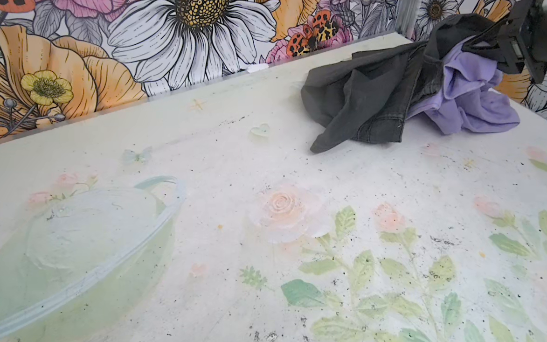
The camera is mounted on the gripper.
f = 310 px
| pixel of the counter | (x=218, y=208) |
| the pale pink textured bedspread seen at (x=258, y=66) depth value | no pale pink textured bedspread in this image |
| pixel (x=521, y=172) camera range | 47.3 cm |
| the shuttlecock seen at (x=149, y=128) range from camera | can't see any shuttlecock |
